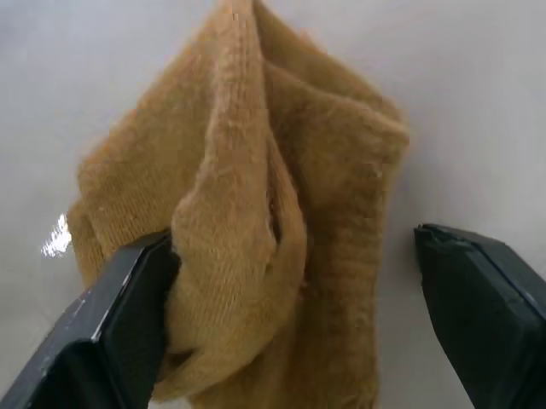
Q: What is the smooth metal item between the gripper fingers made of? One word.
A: Fabric
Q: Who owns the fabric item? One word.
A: Unknown
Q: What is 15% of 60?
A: It's 9
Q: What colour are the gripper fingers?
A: The gripper fingers are black.
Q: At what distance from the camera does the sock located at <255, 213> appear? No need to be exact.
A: 0.07 m
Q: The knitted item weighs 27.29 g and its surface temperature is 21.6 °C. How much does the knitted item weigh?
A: 27.29 g
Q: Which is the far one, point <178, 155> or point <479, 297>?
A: point <178, 155>
